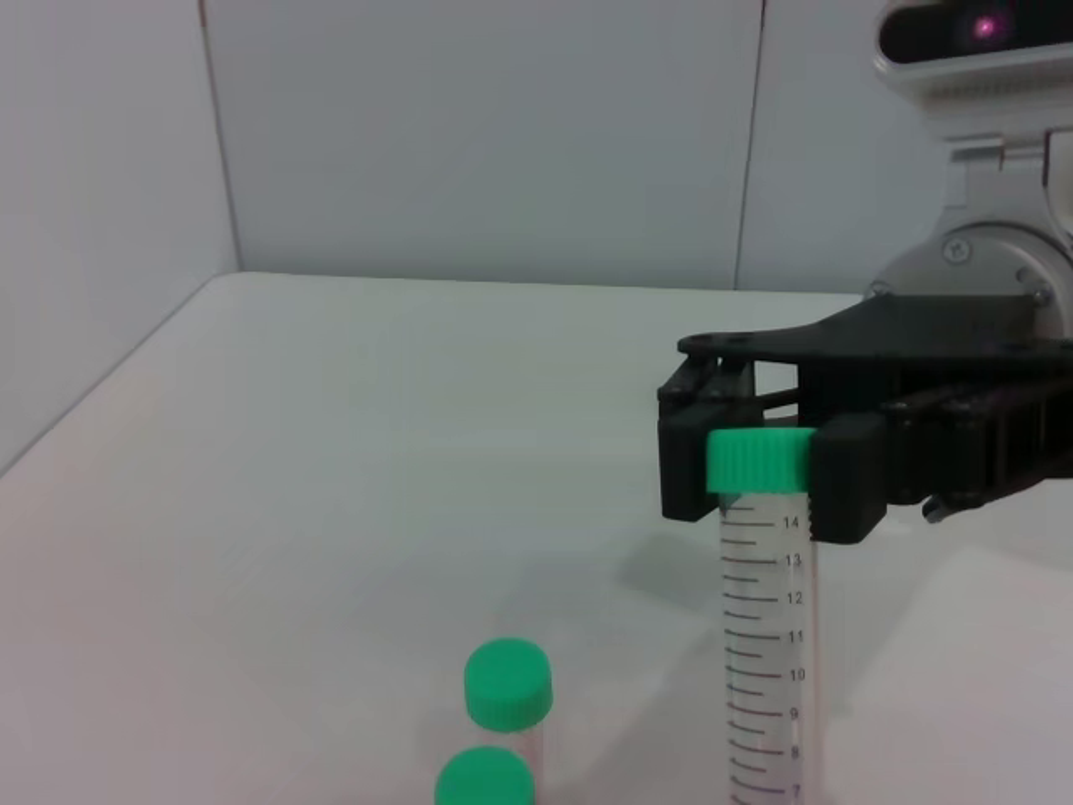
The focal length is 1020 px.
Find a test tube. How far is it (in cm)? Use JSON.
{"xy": [508, 671], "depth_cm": 23.5}
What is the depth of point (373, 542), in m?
0.468
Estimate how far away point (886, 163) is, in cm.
69.6
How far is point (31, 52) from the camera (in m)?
0.497
